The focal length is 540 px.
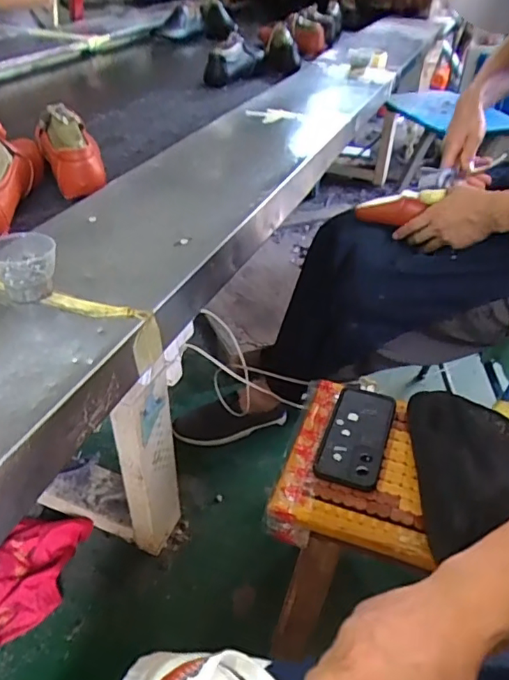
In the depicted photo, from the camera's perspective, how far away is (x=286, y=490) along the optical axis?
65.4 centimetres

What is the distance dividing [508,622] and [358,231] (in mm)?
781

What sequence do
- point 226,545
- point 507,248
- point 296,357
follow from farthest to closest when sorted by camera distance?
point 296,357 → point 226,545 → point 507,248

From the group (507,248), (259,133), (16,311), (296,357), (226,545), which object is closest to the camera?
(16,311)

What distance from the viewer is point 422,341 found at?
3.288ft

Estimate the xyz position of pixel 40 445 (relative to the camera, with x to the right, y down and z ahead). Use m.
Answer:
(-0.161, 0.079, 0.404)

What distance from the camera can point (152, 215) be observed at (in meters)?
0.70

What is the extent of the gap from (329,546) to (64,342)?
16.72 inches

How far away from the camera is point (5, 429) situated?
40.2 cm

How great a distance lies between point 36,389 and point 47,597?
715 millimetres

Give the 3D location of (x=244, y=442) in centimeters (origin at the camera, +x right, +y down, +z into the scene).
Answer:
(-2.5, 25.1, 130.9)

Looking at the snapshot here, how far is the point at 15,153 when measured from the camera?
0.76 meters

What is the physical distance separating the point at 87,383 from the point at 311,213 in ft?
6.63

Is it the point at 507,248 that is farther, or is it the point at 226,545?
the point at 226,545

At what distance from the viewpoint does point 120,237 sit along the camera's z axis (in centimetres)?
64.9

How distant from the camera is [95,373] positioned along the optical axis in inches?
17.97

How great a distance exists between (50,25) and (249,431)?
1517 millimetres

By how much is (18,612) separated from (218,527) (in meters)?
0.40

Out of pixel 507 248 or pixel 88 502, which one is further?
pixel 88 502

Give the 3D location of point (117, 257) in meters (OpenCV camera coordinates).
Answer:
(-0.157, -0.095, 0.617)

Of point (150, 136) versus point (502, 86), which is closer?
point (150, 136)

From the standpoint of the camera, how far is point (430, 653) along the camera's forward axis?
0.33m

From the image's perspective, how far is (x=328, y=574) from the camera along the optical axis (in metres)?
0.70
